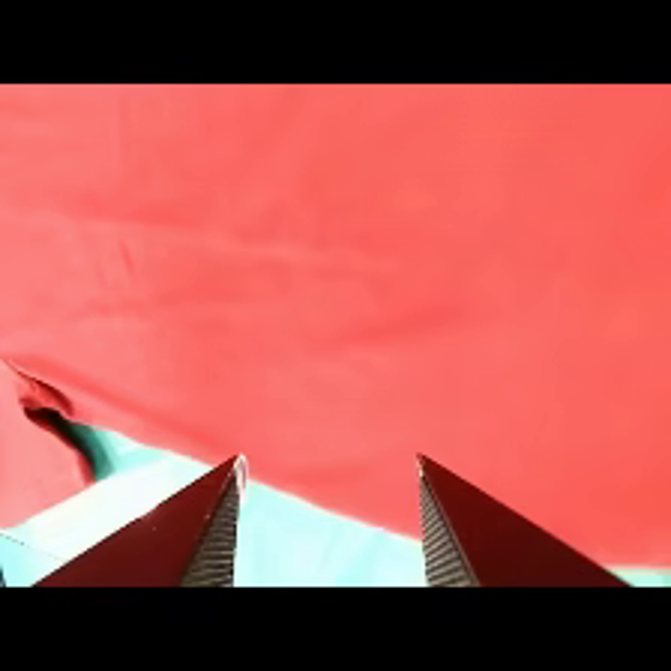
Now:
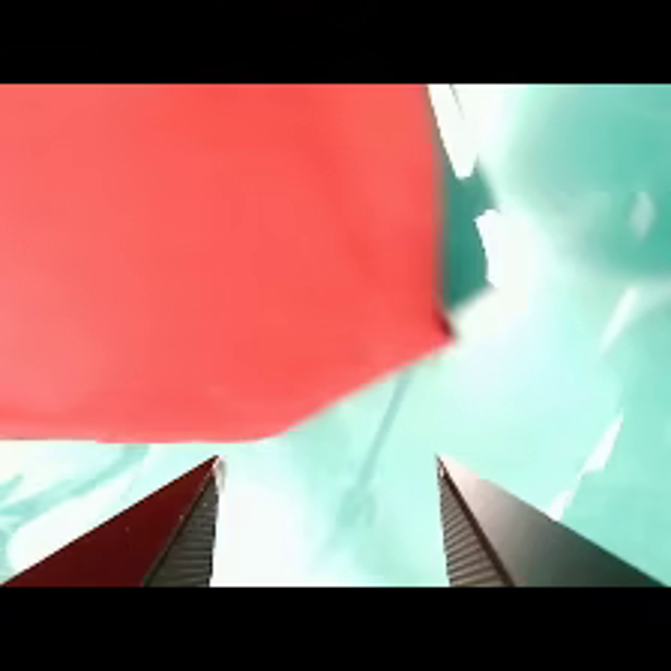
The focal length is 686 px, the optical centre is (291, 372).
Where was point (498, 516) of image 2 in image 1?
on the gripper
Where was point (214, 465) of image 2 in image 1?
on the gripper
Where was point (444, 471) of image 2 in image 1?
on the gripper
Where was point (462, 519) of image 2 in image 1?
on the gripper
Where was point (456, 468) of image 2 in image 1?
on the gripper
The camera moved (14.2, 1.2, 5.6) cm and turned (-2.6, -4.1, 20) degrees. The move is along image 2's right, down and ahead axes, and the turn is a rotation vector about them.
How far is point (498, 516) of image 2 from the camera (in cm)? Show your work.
Same point in image 1: it moves with the camera, so can't triangulate
Estimated depth ≈ 12.7 cm
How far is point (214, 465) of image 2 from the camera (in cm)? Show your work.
Same point in image 1: it moves with the camera, so can't triangulate
Estimated depth ≈ 16.1 cm
